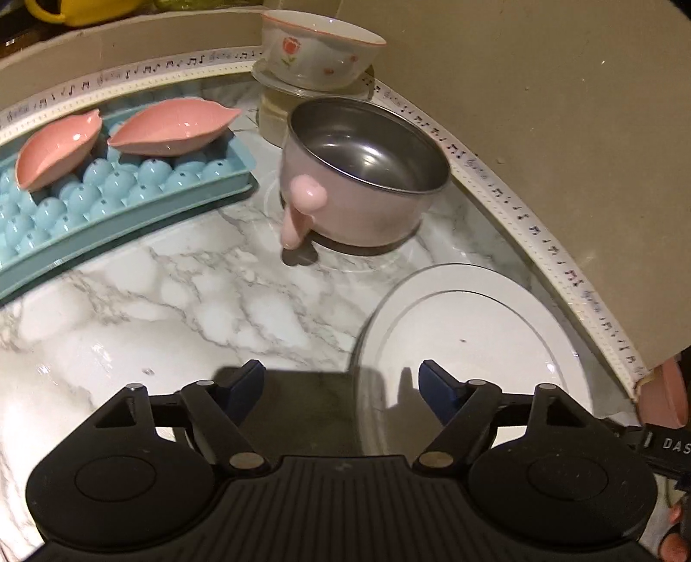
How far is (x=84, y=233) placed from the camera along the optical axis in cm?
15.4

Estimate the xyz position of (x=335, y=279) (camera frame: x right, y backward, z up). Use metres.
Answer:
(-0.004, -0.226, 0.005)

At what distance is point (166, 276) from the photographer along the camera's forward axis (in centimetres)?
18.6

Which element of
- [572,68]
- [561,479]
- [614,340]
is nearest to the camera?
[561,479]

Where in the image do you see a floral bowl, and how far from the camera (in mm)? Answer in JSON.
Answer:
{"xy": [320, 48], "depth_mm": 199}

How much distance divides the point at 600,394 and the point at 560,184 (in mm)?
193

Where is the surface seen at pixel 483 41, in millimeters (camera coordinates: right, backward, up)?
(118, -193, 206)

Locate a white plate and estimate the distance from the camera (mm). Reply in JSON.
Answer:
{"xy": [475, 329], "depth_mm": 225}

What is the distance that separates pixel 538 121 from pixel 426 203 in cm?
12.6

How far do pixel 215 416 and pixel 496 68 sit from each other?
29.5 cm

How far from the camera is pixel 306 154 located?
17.8 cm

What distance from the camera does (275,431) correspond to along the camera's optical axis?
159 mm

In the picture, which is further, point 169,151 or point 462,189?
point 462,189

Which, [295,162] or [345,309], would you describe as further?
[345,309]

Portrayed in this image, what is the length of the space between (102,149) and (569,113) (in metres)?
0.36

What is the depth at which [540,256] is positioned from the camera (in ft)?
0.77

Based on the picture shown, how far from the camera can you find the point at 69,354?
0.449 feet

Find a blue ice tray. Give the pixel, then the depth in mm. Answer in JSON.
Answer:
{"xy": [108, 195], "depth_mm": 174}

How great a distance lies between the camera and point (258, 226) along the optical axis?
0.758 feet

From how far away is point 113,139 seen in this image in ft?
0.57
